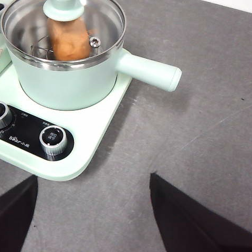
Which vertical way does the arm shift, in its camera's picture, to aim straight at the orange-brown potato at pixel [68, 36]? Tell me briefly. Shift up.
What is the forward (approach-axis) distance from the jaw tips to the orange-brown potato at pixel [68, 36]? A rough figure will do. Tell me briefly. I'd say 9 inches.
